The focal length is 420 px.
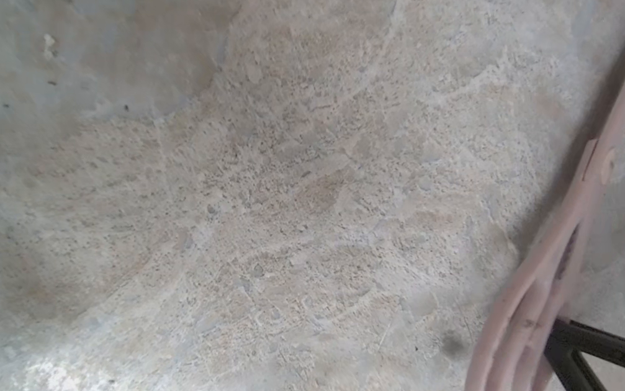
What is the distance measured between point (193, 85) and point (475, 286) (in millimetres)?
154

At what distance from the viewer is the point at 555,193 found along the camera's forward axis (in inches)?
8.62

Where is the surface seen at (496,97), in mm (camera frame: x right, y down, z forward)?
(77, -38, 187)

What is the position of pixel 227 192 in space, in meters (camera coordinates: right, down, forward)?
(-0.028, -0.001, 0.134)

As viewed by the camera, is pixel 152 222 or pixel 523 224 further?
pixel 523 224

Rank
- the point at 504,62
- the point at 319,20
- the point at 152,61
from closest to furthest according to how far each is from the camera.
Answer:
the point at 152,61 < the point at 319,20 < the point at 504,62

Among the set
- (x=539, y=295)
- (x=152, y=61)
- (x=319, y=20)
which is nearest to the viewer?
(x=152, y=61)

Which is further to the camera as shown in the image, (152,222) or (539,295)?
(539,295)

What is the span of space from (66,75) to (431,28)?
4.93 inches

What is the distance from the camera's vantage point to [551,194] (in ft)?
0.71

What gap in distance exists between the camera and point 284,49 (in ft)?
0.45

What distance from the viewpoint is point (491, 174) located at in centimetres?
19.4

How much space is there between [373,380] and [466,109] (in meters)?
0.11

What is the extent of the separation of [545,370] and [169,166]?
22.8 centimetres

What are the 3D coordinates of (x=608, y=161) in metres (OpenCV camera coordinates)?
(0.149, -0.015, 0.227)

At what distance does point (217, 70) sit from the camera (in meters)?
0.13

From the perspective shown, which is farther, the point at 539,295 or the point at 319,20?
the point at 539,295

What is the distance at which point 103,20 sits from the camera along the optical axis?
11.0 centimetres

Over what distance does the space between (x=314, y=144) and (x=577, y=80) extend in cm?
14.3

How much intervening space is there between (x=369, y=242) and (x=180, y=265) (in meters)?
0.07

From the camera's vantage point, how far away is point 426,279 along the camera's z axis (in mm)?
185

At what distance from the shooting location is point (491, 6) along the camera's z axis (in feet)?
0.58

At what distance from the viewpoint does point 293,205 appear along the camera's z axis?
147 mm
